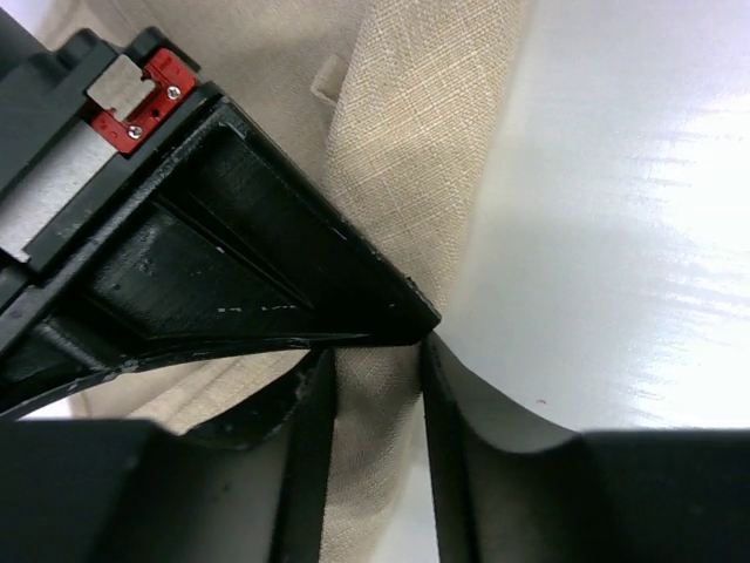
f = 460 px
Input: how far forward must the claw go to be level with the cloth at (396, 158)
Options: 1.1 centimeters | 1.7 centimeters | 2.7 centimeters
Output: 2.7 centimeters
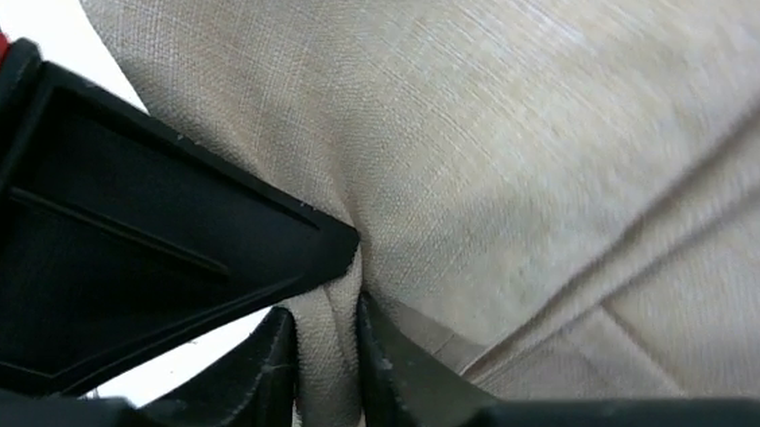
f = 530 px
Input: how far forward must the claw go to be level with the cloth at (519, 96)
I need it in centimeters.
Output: 1.2 centimeters.
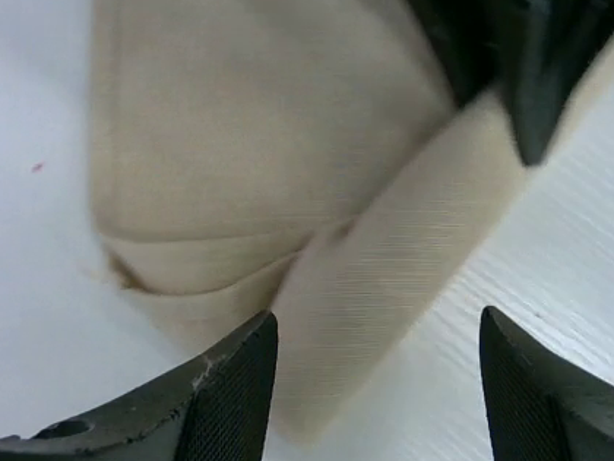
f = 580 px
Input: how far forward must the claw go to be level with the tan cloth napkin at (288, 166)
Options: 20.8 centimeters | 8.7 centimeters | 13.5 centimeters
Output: 8.7 centimeters
